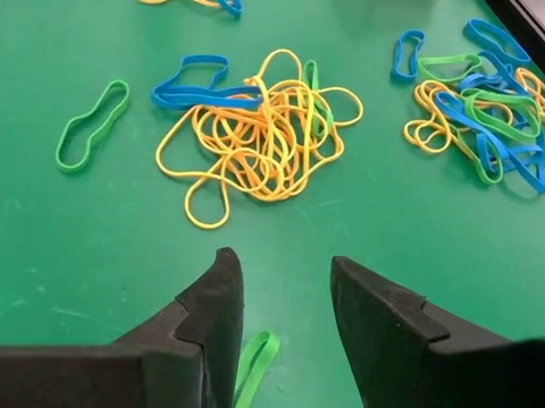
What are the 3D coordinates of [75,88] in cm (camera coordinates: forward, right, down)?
(25.0, -13.7, -8.0)

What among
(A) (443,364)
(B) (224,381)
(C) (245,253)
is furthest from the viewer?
(C) (245,253)

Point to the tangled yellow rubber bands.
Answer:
[261, 130]

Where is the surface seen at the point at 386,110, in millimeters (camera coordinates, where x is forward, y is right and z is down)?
(309, 94, -77)

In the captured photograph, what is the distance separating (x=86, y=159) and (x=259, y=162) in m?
0.11

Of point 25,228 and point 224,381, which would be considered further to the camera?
point 25,228

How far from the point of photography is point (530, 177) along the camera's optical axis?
11.45 inches

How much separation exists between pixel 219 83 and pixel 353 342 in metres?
0.24

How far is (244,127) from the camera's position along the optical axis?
256mm

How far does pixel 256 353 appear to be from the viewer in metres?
0.19

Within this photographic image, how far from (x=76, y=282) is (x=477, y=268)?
246mm

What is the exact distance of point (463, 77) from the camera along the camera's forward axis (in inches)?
13.72

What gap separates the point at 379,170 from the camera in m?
0.27

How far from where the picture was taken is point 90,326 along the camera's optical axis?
178mm

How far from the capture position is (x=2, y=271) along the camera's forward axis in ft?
0.59

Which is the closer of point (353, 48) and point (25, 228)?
point (25, 228)

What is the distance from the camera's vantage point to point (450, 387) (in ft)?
0.18

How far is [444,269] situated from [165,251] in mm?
176
